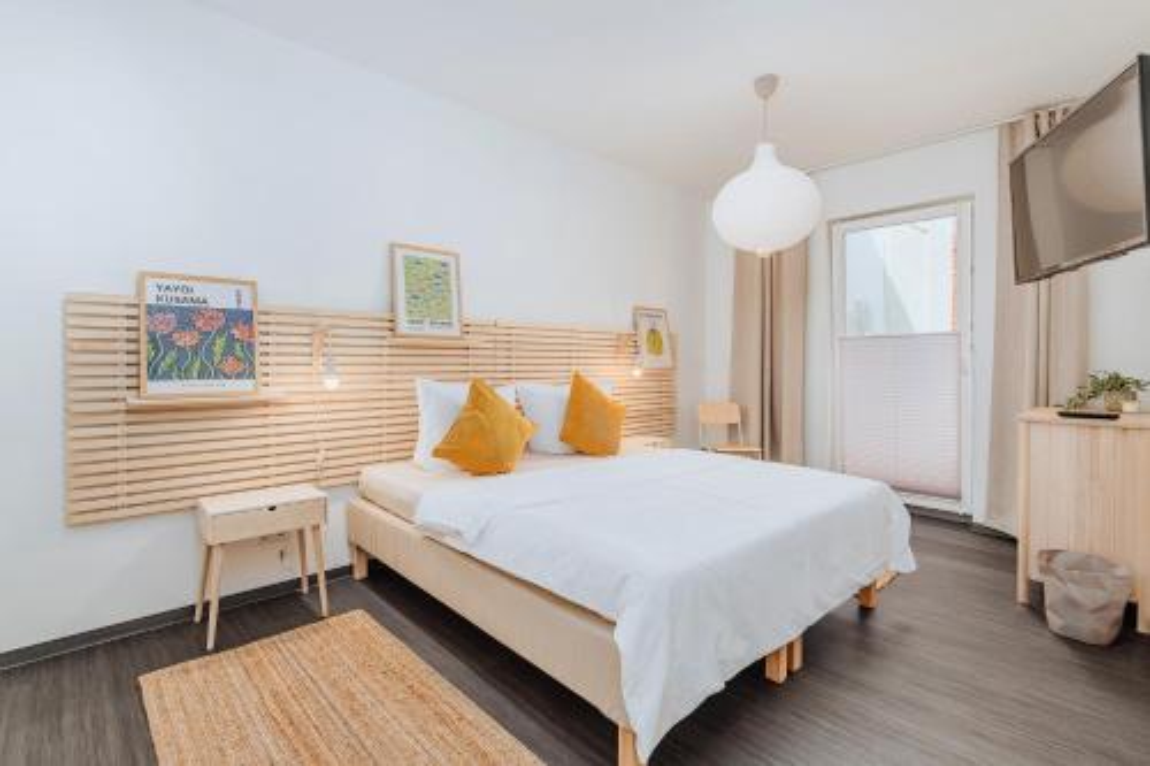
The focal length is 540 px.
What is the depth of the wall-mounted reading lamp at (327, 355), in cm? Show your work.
Opposite edges: (316, 328), (330, 391)
Actual span ≈ 34.6 cm
Span in the image = √((330 - 316)² + (391 - 328)²) = 65 px
Distance = focal length · actual span / span in the image = 540 · 34.6 / 65 = 287.4 cm
